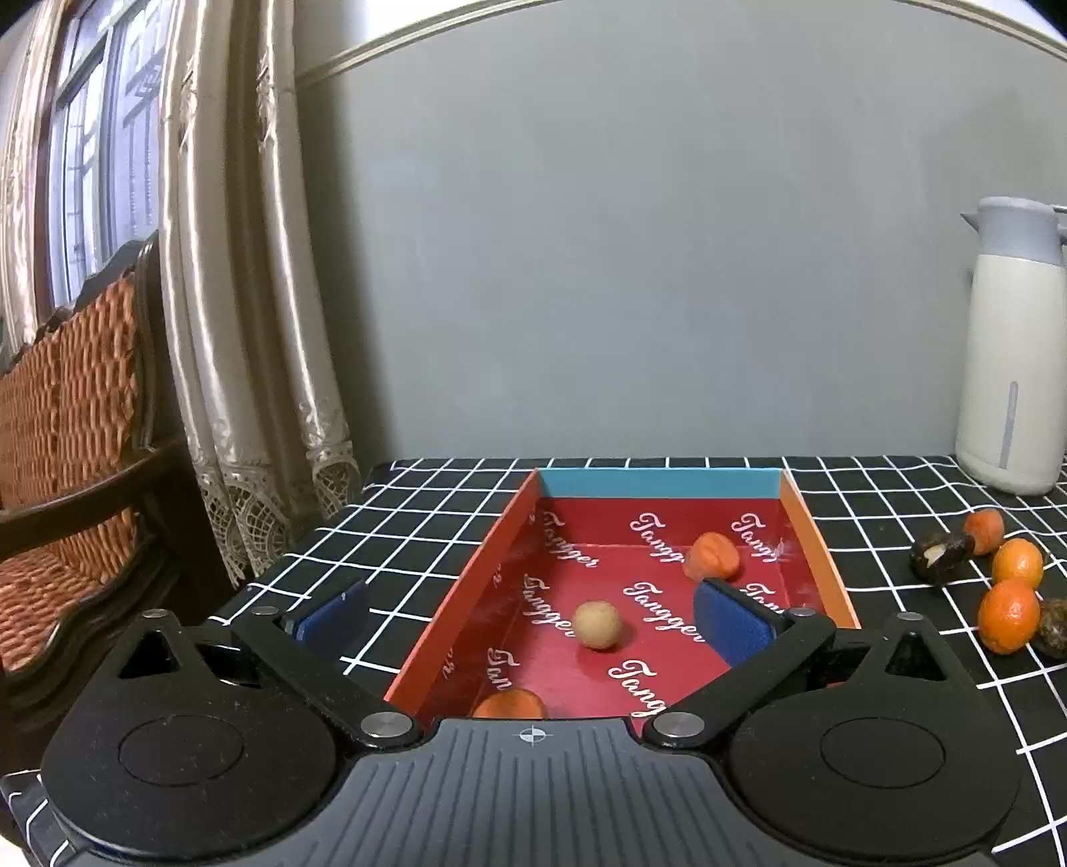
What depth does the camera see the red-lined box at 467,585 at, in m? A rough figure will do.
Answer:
The red-lined box at 467,585 sits about 0.22 m away.
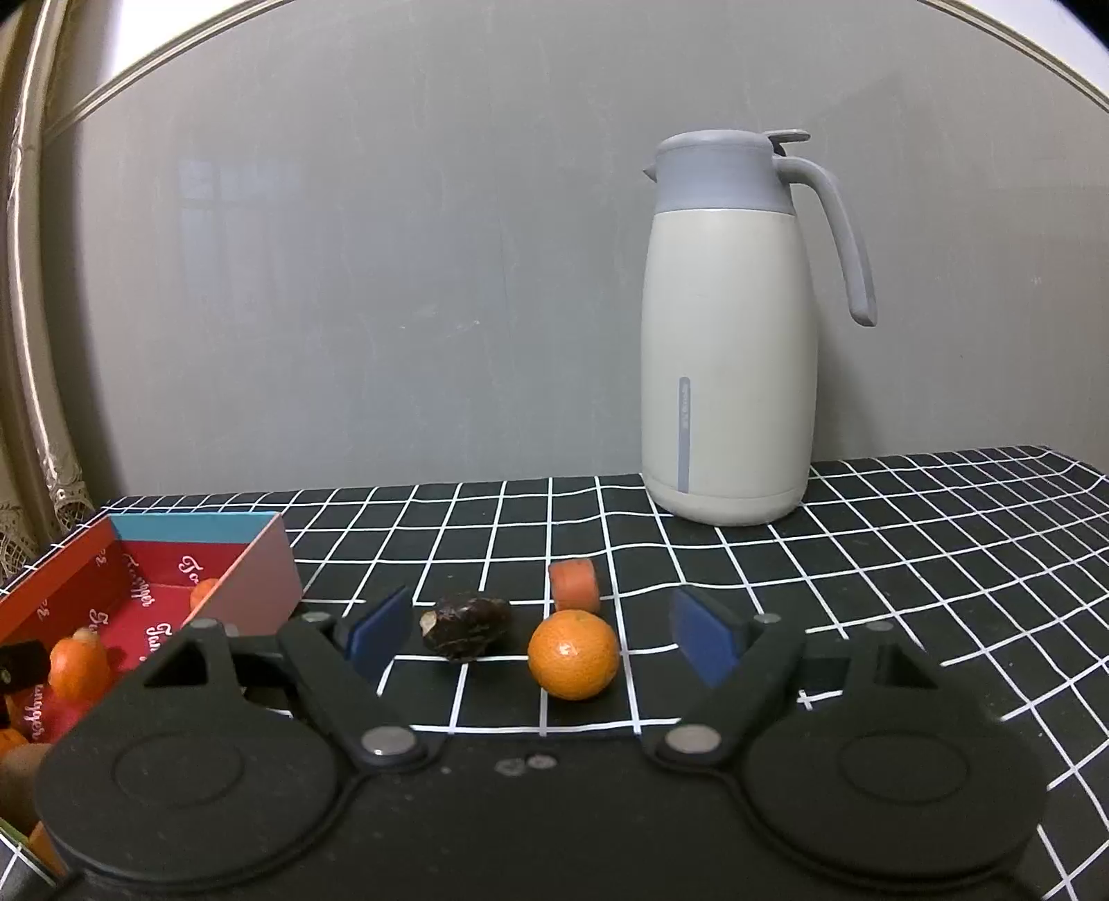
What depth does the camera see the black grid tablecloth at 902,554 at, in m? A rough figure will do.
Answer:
The black grid tablecloth at 902,554 sits about 0.27 m away.
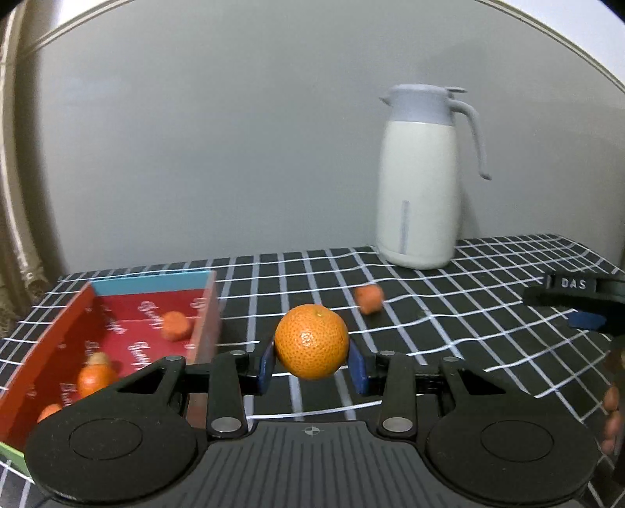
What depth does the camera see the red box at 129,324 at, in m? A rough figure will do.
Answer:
The red box at 129,324 sits about 0.29 m away.
